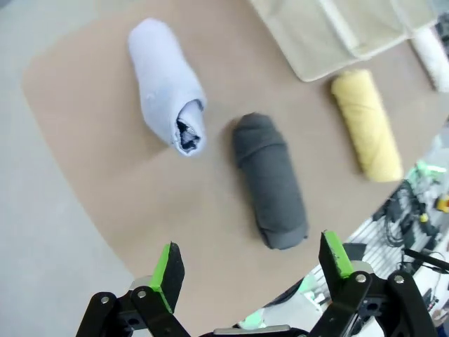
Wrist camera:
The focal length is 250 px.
Query: Reading the picture as a north-up map, is the dark grey roll seen at (262, 158) further south than the yellow roll seen at (354, 89)? Return JSON.
Result: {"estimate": "yes"}
Query: Imagine arms parked at each side of the frame. Which arm, left or right, would need to stretch more to reach the yellow roll seen at (354, 89)? Return JSON.
Result: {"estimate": "left"}
Query: From the viewpoint of someone facing the lens, which side is the dark grey roll seen at (262, 158) on when compared to the yellow roll seen at (354, 89), left or right? Return JSON.
Result: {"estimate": "right"}
